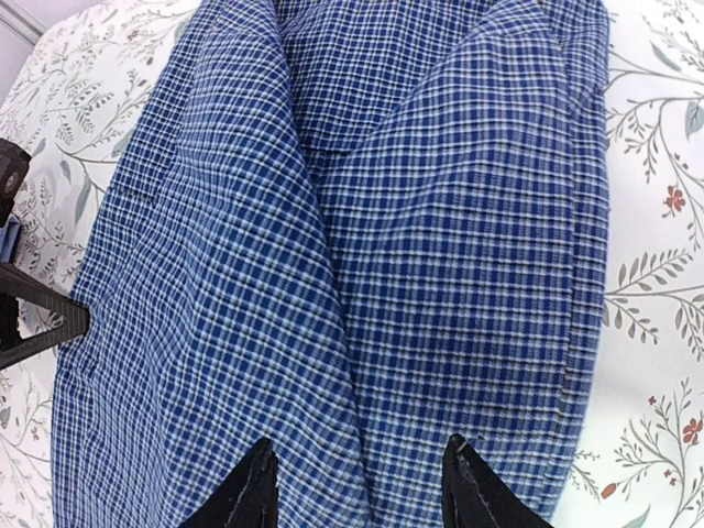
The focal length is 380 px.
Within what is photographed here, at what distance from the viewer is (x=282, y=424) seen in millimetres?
142

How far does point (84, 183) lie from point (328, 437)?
249 millimetres

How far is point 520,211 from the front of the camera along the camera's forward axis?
146 mm

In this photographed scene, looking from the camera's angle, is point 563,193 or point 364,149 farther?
point 364,149

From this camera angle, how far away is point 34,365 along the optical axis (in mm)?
207

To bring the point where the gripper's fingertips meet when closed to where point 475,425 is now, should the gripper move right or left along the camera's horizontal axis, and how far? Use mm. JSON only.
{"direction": "right", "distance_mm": 47}

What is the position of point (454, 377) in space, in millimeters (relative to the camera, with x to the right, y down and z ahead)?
(40, 46, 141)

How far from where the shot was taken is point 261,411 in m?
0.144

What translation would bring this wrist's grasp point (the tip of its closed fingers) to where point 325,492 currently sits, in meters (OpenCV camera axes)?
(-0.013, 0.041, 0.039)

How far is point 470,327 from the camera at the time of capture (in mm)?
143

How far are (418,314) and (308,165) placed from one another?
0.089 meters

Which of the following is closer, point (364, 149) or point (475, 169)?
point (475, 169)

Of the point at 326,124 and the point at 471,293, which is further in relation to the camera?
the point at 326,124

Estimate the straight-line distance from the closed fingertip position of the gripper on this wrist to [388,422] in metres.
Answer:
0.053

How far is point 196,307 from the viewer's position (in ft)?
0.503

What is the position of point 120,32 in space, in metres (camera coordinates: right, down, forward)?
(-0.230, -0.226, 0.271)

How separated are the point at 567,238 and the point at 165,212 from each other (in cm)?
19.8

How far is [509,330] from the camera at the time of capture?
0.454 feet

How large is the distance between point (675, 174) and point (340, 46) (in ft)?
0.632

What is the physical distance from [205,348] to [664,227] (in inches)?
8.69

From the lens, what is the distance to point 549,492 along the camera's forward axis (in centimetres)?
12.3

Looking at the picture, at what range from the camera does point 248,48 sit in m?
0.170

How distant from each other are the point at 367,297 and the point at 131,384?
13.8cm

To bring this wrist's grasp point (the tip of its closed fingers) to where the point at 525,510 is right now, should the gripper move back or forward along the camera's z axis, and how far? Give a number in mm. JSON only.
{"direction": "back", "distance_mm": 38}

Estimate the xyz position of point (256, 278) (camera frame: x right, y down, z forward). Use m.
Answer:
(-0.040, 0.007, 0.150)
